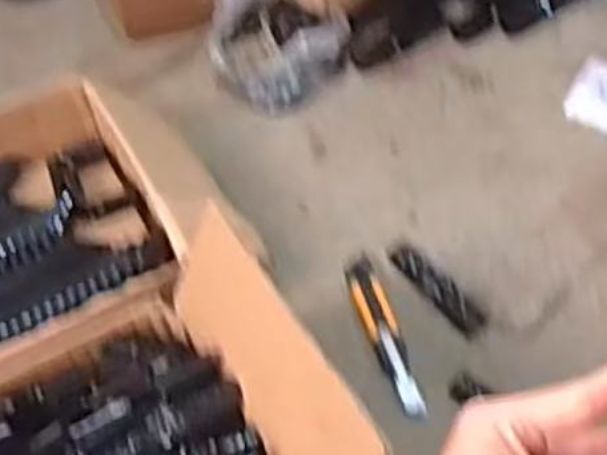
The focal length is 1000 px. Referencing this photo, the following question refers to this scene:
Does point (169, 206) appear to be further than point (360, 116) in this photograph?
No

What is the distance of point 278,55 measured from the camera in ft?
4.101

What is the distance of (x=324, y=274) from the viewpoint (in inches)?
41.61

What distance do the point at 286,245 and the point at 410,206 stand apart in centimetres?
15.3

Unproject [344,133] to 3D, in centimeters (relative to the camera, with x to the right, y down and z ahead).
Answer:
(4.9, -11.3, 120.2)

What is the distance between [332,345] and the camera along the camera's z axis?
3.246 feet

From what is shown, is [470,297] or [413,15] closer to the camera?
[470,297]

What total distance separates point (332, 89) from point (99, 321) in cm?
46.9

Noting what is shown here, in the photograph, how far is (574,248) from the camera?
3.507 feet

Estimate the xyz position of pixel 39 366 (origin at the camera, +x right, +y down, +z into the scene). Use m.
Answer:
(-0.236, 0.124, 0.892)

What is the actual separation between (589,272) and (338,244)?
10.49 inches

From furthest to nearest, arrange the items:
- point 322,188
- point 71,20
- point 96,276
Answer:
point 71,20 > point 322,188 > point 96,276

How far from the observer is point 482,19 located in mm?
1259

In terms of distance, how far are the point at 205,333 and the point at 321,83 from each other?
19.05 inches

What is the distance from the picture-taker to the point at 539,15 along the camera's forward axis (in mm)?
1261

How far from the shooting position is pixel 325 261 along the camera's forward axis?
1072 mm

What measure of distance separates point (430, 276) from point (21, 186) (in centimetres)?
45.5

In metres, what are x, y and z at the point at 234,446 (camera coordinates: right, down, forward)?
(-0.055, 0.176, 0.802)

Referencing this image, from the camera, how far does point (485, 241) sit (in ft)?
3.596

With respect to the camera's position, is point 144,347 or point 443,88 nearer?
point 144,347

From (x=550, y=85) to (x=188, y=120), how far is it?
0.446 m

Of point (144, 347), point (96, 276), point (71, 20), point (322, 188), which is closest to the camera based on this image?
point (144, 347)

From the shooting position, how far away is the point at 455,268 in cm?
107.3
